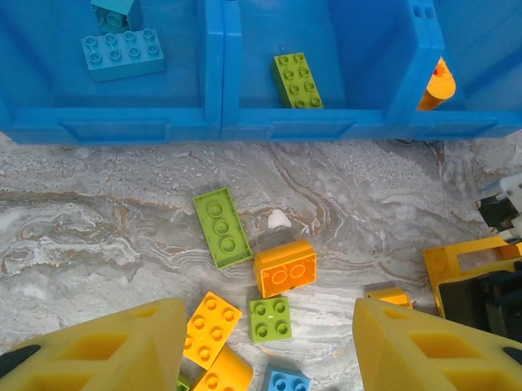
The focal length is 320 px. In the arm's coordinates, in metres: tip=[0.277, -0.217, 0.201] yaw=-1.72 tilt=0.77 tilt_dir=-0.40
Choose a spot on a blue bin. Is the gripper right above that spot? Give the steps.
Blue bin: pixel (213, 122)
Going straight down, the gripper lands at: (220, 302)
Gap right in the image ≈ -0.015 m
Gap up in the image ≈ 0.130 m
Image right, in the arm's axes = (cos(yaw), sin(yaw)) = (cos(-1.72), sin(-1.72)) = (-0.149, -0.989)
Image up, in the arm's axes = (-sin(yaw), cos(yaw)) = (0.989, -0.149)
Move = gap right * image right + gap up * image up = -0.015 * (-0.149, -0.989) + 0.130 * (0.989, -0.149) = (0.131, -0.005) m
New position = tip + move = (0.277, -0.217) + (0.131, -0.005) = (0.408, -0.222) m
Distance to move = sqrt(0.131^2 + (-0.005)^2) = 0.131 m
Lined up (within 0.02 m)? 0.131 >= 0.02, so no
